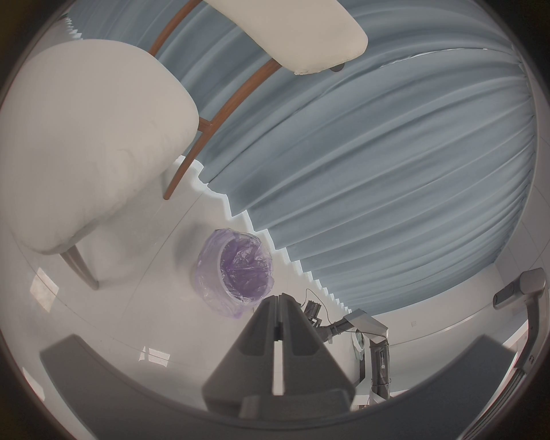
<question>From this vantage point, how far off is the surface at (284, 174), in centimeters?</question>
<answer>about 62.3 centimeters</answer>
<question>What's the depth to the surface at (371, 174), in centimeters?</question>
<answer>about 56.7 centimeters</answer>
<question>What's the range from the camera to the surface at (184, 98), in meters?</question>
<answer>about 0.209 meters</answer>
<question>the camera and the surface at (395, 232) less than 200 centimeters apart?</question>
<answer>yes</answer>
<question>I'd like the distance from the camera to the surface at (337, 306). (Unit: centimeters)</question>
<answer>about 160.1 centimeters</answer>
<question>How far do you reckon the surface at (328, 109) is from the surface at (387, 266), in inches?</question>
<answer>about 50.0 inches</answer>
